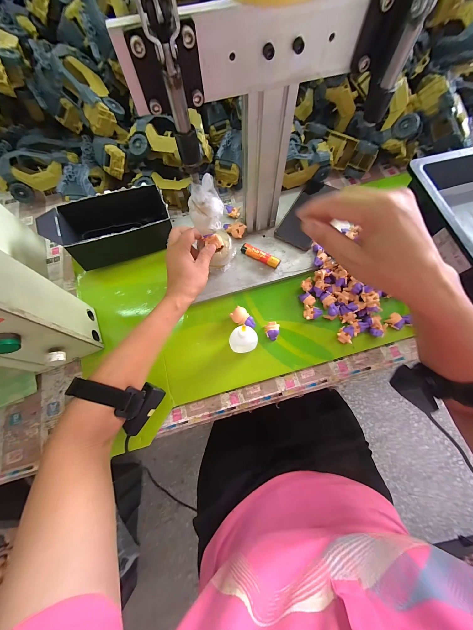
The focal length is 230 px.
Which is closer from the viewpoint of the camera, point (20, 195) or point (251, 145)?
point (251, 145)

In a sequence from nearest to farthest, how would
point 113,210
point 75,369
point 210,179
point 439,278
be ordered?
point 439,278, point 210,179, point 75,369, point 113,210

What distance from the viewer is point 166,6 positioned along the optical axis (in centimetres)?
15.5

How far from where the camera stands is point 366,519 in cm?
33.4

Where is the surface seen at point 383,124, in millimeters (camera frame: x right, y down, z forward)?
(294, -383, 462)

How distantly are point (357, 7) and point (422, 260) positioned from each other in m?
0.240

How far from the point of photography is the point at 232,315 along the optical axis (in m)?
0.402

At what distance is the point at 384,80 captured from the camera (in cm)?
24.1

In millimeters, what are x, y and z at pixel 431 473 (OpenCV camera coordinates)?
(761, 619, 900)

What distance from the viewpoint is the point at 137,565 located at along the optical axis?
85.9 cm

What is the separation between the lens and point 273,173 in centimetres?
36.2

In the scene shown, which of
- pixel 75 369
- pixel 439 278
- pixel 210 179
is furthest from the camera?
pixel 75 369

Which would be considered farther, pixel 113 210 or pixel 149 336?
pixel 113 210

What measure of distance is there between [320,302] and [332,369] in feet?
0.393

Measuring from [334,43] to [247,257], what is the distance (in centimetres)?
28.6

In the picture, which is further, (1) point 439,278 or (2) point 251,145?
(2) point 251,145

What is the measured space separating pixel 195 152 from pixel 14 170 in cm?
48.7

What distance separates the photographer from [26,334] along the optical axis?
0.291 m

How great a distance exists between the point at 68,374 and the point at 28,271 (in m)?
0.193

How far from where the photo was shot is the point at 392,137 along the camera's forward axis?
0.455 metres

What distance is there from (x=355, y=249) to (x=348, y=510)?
370 mm

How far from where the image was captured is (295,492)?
33.9cm

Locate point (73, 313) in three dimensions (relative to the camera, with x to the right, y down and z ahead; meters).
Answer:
(-0.254, -0.003, 0.359)
